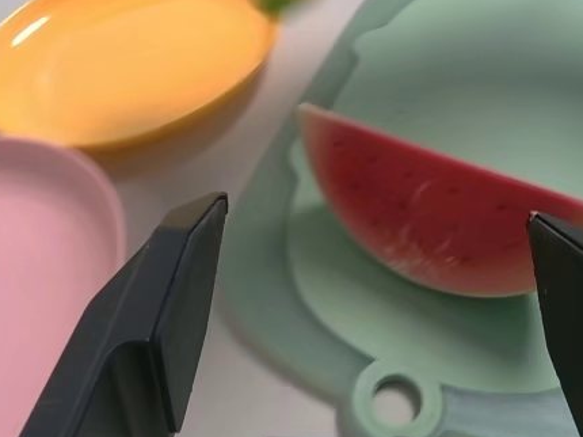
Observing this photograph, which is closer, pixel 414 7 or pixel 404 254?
pixel 404 254

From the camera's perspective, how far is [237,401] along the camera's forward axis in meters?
0.22

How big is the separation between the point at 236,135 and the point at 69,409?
254mm

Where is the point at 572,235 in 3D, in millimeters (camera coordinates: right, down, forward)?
(57, 3, 104)

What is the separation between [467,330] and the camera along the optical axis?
0.22 metres

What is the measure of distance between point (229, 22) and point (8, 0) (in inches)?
7.94

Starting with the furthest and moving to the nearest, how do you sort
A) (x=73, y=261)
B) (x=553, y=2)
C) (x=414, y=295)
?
(x=553, y=2) > (x=73, y=261) > (x=414, y=295)

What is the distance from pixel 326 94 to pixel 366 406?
0.19 m

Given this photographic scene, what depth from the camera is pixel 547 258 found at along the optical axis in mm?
113

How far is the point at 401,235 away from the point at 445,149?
0.290ft

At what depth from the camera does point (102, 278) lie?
0.26 metres

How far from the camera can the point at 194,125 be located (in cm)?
32.6

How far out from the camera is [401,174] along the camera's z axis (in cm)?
20.4

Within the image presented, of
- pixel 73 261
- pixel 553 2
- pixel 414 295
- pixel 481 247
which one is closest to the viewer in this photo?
pixel 481 247

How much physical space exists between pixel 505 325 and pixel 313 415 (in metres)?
0.09

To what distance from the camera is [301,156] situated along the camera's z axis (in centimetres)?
29.2

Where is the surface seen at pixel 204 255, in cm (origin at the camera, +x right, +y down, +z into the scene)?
(-1.7, 0.7, 10.9)

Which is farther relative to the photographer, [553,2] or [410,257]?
[553,2]

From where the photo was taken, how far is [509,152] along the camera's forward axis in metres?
0.28

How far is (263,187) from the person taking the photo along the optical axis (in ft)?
0.94

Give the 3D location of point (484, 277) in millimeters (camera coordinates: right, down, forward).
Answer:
(74, 23, 201)
